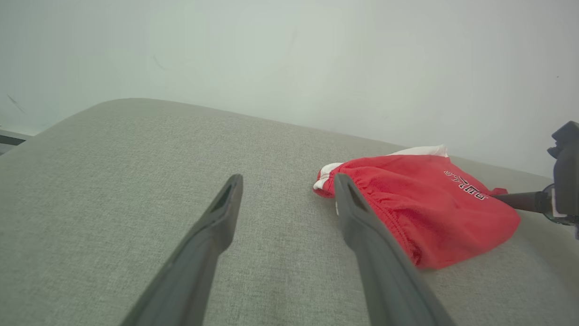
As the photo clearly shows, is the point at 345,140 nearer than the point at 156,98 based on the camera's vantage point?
Yes

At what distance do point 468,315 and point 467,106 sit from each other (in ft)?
1.868

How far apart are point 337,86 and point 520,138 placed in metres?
0.538

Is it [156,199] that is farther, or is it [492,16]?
[492,16]

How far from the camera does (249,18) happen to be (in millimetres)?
506

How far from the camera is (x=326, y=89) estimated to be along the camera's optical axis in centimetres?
57.8

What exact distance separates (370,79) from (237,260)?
526 mm

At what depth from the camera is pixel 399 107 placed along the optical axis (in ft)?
1.945

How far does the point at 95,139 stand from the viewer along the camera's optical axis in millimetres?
290

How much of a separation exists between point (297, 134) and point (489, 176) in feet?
1.166

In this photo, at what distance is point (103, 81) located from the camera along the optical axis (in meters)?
0.587

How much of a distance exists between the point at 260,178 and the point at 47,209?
0.204 metres

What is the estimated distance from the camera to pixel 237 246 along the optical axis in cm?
19.5

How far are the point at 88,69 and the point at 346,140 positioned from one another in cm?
67.0

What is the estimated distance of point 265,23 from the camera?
51.0 centimetres

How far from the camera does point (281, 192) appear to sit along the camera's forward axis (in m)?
0.256

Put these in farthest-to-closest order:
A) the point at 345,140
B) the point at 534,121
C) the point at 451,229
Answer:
the point at 534,121 > the point at 345,140 > the point at 451,229

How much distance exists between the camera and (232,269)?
0.590 feet

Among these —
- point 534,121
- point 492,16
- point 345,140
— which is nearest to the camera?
point 345,140

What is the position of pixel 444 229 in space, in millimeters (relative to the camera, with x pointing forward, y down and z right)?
(201, 60, 139)

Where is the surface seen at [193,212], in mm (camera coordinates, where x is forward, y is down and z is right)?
(216, 48, -92)

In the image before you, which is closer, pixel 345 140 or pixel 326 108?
pixel 345 140

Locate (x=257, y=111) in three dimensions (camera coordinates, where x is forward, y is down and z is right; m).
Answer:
(0.612, -0.137, -0.082)
